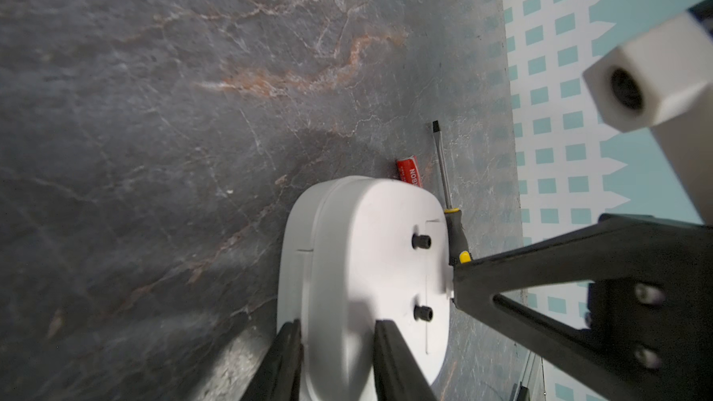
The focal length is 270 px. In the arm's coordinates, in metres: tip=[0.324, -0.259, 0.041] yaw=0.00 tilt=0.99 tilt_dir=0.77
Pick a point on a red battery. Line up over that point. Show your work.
Red battery: pixel (408, 170)
Where the gripper would land: (333, 339)
Offset right in the picture ≈ 0.093 m
Offset up in the picture ≈ 0.074 m
Picture right, in the arm's axes = (cos(yaw), sin(yaw)) = (cos(0.00), sin(0.00)) = (1.000, 0.000)
Picture up, in the arm's axes = (-sin(yaw), cos(yaw)) = (0.000, 1.000)
Move = offset right * picture right + offset up * picture up = 0.093 * (1.000, 0.000) + 0.074 * (0.000, 1.000) = (0.093, 0.074) m
New position = tip + move = (0.324, -0.259) + (0.093, 0.074) = (0.417, -0.185) m
Distance to move = sqrt(0.093^2 + 0.074^2) = 0.119 m
Lined up before moving (within 0.02 m)? 0.119 >= 0.02, so no
